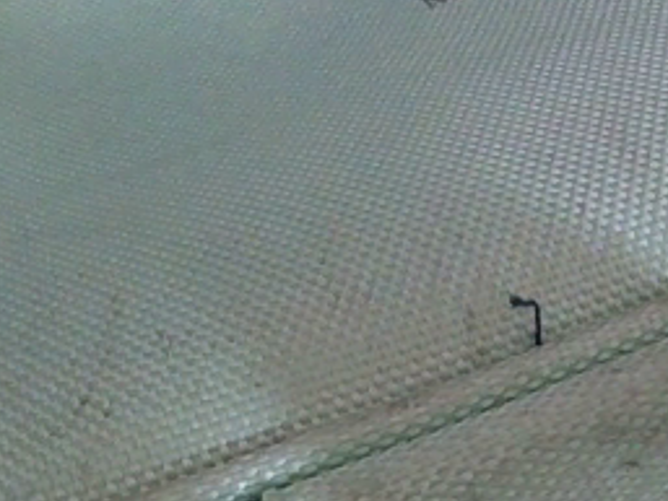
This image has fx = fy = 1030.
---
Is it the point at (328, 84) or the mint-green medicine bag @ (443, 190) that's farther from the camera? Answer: the point at (328, 84)
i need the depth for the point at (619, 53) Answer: approx. 14.2 centimeters
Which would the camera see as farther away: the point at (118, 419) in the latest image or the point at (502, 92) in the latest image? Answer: the point at (502, 92) in the latest image
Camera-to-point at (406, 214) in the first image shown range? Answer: approx. 12.6 centimeters
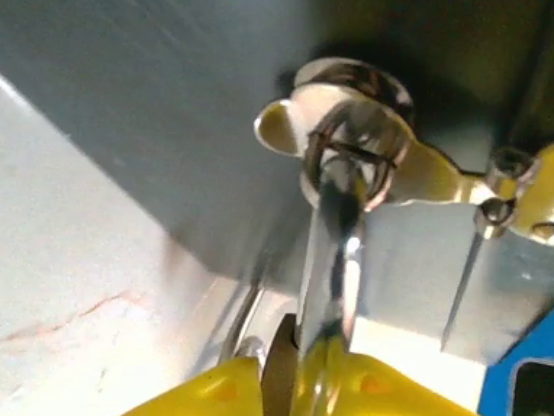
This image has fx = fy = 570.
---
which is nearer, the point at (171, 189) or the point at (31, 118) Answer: the point at (31, 118)
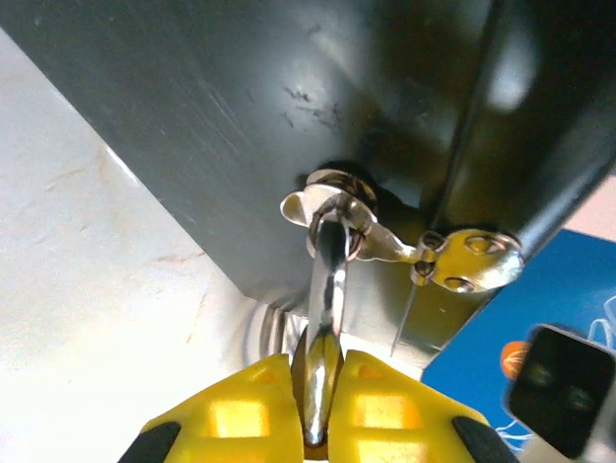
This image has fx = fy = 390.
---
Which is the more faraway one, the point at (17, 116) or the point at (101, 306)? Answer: the point at (101, 306)
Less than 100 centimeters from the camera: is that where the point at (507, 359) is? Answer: yes
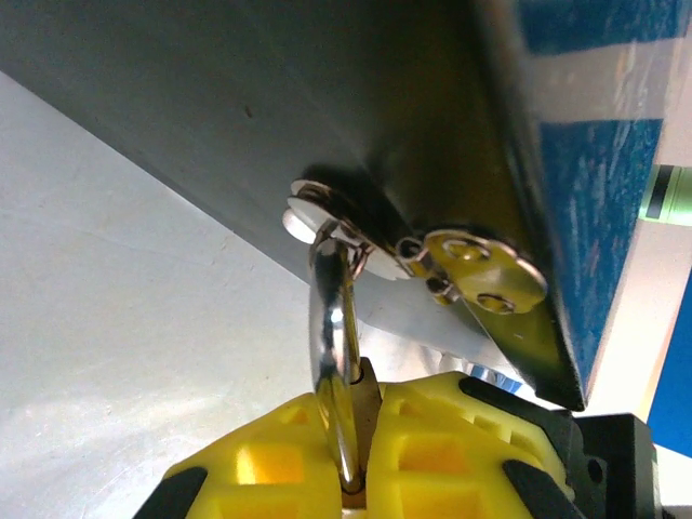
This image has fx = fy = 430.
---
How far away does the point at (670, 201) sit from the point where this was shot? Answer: approx. 35.6 centimeters
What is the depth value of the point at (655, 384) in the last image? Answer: approx. 54.2 centimeters
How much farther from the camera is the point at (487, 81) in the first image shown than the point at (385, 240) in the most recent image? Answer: 7.6 centimeters
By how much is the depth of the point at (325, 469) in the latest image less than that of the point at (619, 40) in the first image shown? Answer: 8.2 centimeters
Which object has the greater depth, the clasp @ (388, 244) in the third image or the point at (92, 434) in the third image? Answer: the point at (92, 434) in the third image
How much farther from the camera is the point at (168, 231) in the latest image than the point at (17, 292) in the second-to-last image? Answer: 2.6 centimeters
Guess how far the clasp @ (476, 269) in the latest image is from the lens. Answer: approx. 6.1 centimeters
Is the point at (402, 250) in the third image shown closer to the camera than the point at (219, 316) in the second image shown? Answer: yes
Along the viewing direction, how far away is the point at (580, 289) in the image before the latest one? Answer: approx. 60.2 centimeters
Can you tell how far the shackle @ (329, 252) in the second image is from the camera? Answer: approx. 6.2 centimeters
